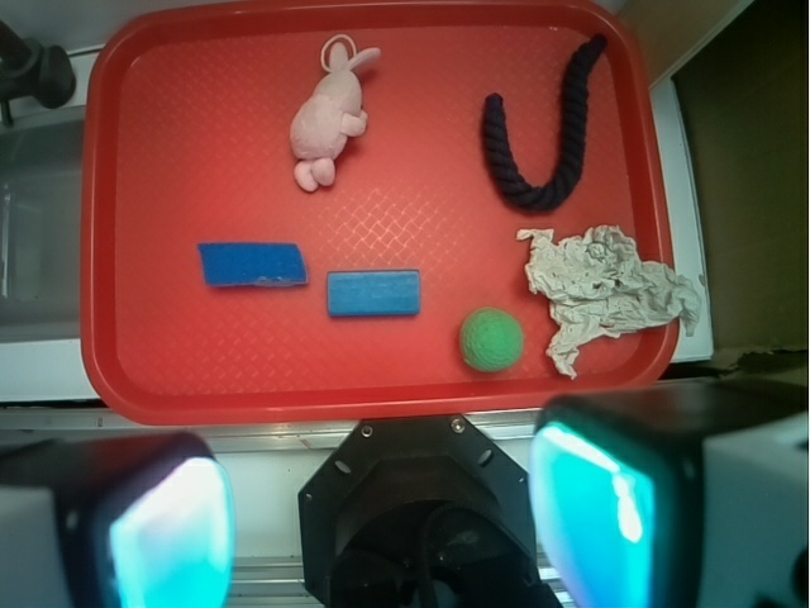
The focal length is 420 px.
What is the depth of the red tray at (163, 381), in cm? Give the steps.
Physical span ≈ 39.9 cm
Opposite edges: (82, 217), (663, 198)
Span in pixels = sqrt((663 - 82)^2 + (217 - 198)^2) = 581 px
Depth = focal length * physical span / span in pixels = 420 * 39.9 / 581 = 28.8 cm
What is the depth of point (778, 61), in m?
0.213
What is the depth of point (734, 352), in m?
0.276
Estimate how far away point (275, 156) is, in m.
0.291
